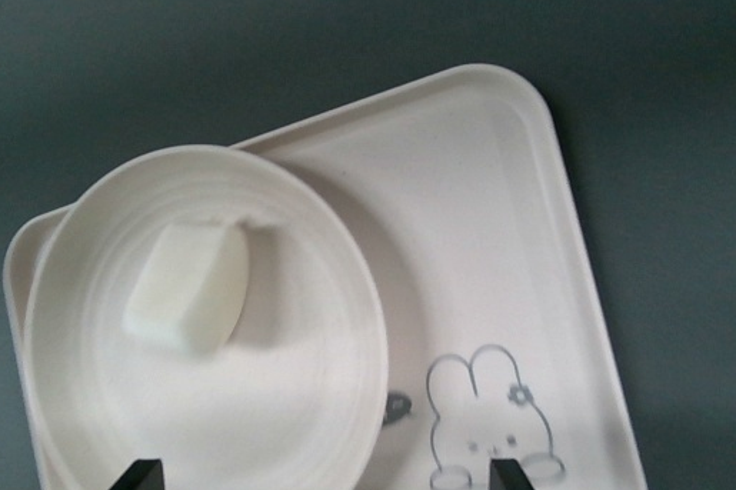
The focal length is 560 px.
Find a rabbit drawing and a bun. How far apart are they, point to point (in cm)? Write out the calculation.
Rabbit drawing: at (492, 417), depth ≈ 24.3 cm
Bun: at (189, 287), depth ≈ 24.9 cm
Gap across the image ≈ 14.7 cm
Depth gap = 24.9 - 24.3 = 0.6 cm
Straight-line distance = sqrt(gap across the image^2 + depth gap^2) = sqrt(14.7^2 + 0.6^2) = 14.7 cm
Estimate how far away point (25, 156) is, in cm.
32.6
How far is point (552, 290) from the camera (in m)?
0.236
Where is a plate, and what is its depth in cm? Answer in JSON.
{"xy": [320, 409], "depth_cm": 26.3}
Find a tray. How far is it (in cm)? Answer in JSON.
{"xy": [520, 226], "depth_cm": 23.9}
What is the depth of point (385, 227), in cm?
25.9
